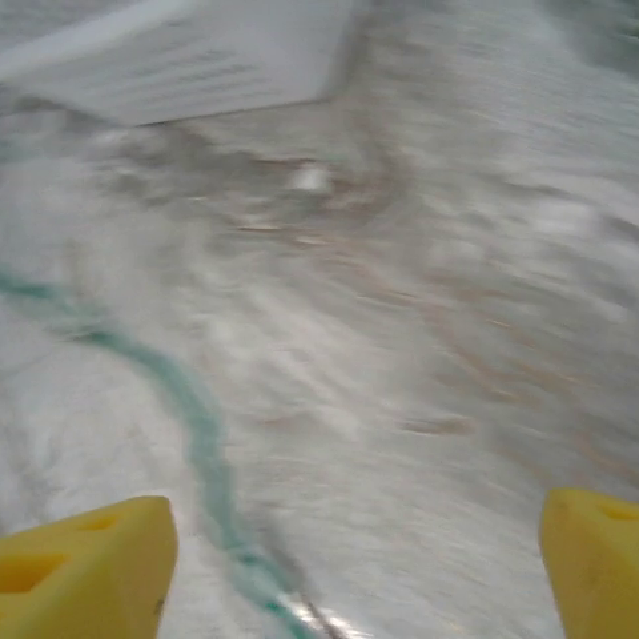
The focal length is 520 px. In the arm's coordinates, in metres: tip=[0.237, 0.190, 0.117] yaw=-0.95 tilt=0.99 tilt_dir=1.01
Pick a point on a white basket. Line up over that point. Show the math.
White basket: at (124, 60)
Where the gripper would land: (509, 535)
Gap right in the picture ≈ -0.126 m
Gap up in the picture ≈ 0.211 m
Picture right, in the arm's axes = (cos(yaw), sin(yaw)) = (cos(-0.95), sin(-0.95)) = (0.582, -0.813)
Picture up, in the arm's axes = (-sin(yaw), cos(yaw)) = (0.813, 0.582)
Move = gap right · picture right + gap up · picture up = -0.126 · (0.582, -0.813) + 0.211 · (0.813, 0.582) = (0.098, 0.225) m
Goal = tip + move = (0.237, 0.190) + (0.098, 0.225) = (0.335, 0.415) m
Distance to move = √(0.098² + 0.225²) = 0.245 m
Already lined up (within 0.02 m)? 0.245 ≥ 0.02, so no
